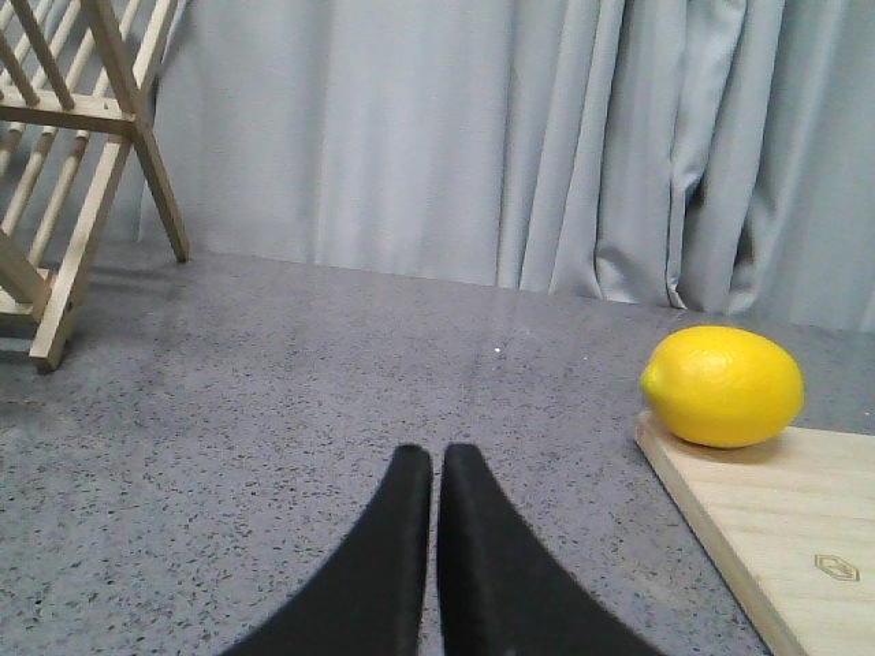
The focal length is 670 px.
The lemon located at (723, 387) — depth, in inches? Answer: Somewhere near 13.5 in.
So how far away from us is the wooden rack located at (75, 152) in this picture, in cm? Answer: The wooden rack located at (75, 152) sits about 48.4 cm away.
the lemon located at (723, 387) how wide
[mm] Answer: I'd put it at 83 mm.
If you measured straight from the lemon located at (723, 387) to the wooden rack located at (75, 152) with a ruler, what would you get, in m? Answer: 0.451 m
